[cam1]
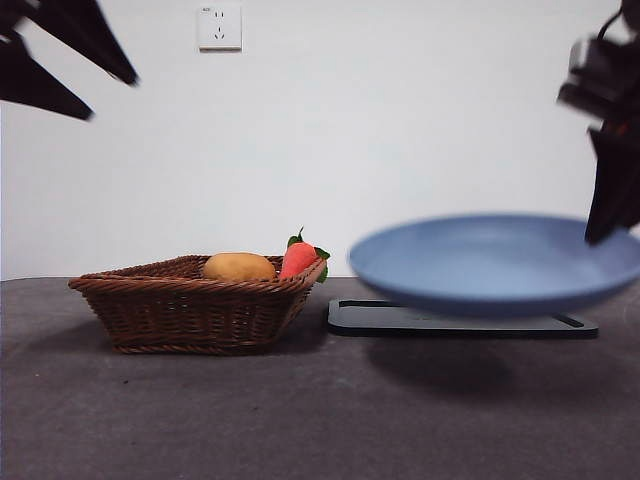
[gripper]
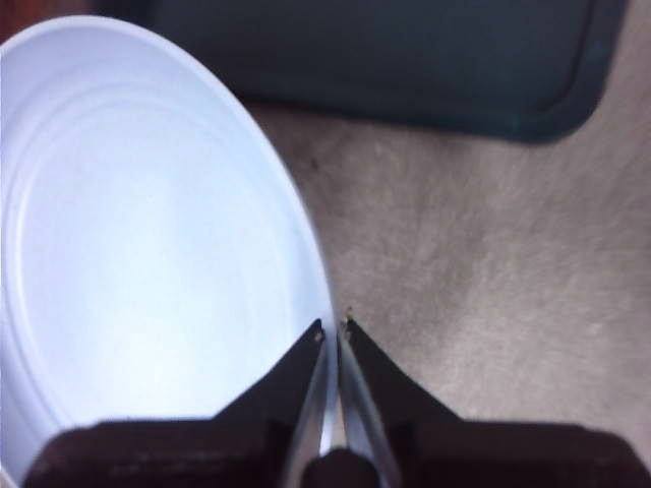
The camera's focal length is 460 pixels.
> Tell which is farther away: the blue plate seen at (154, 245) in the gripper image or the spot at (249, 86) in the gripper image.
The spot at (249, 86) in the gripper image.
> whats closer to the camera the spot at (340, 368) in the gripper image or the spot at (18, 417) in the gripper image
The spot at (340, 368) in the gripper image.
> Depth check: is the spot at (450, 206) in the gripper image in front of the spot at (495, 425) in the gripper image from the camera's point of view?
No.
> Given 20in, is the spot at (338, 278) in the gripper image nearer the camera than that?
Yes.
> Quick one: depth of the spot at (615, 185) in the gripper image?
7.7in.
